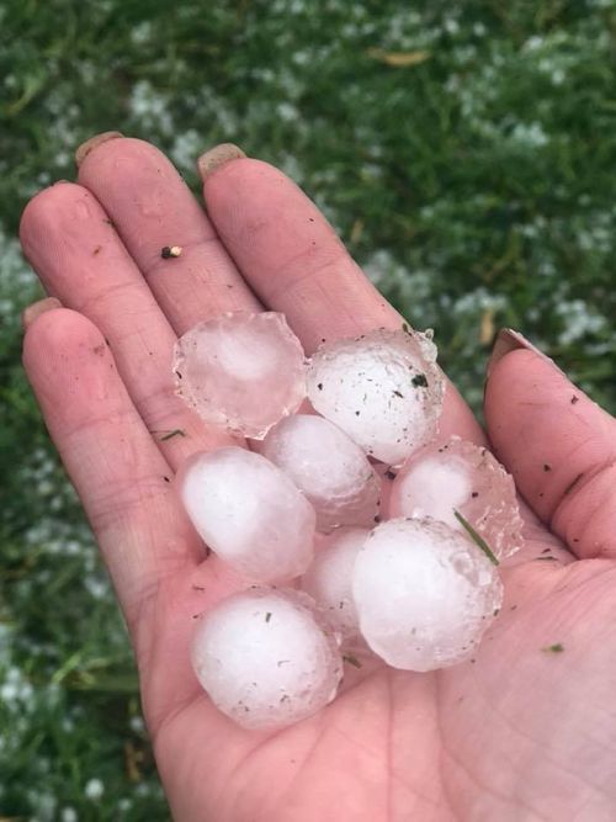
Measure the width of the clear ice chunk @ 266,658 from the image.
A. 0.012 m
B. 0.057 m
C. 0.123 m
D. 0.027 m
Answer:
D
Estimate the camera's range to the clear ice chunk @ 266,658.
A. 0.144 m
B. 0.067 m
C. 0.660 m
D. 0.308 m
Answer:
D
